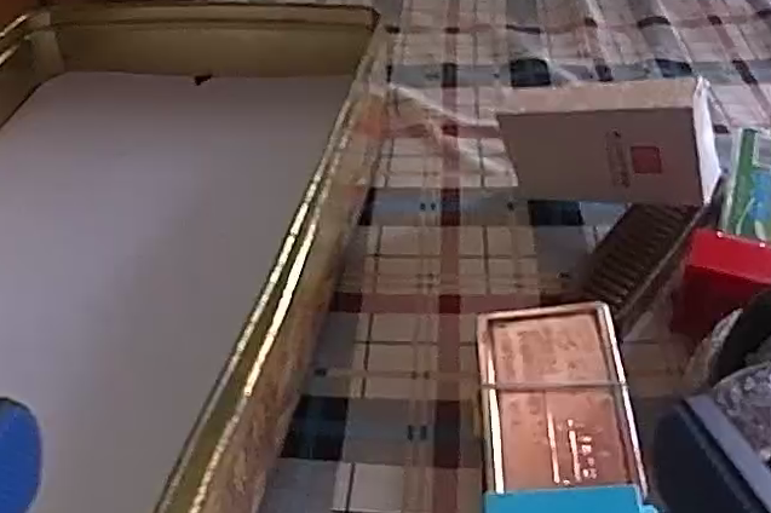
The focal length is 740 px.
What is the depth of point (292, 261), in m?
0.202
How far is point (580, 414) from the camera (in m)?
0.191
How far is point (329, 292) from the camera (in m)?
0.252
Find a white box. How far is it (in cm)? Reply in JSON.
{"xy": [617, 137], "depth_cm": 24.8}
